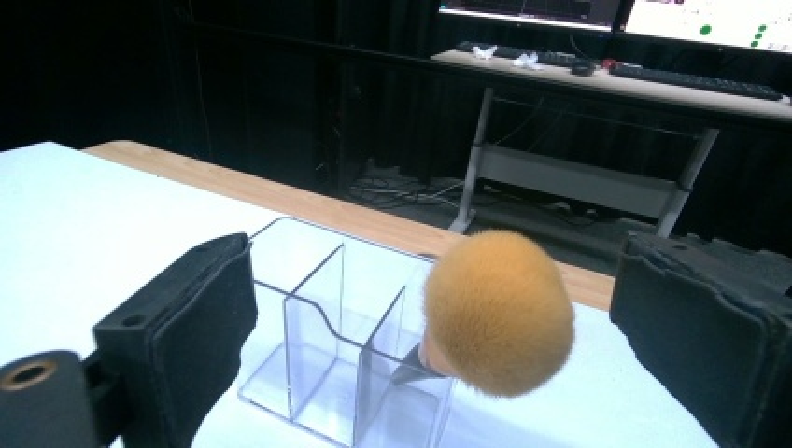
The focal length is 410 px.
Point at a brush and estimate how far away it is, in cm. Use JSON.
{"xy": [497, 312], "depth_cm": 9.9}
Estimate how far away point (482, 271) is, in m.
0.103
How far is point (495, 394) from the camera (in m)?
0.113
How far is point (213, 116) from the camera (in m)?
1.463
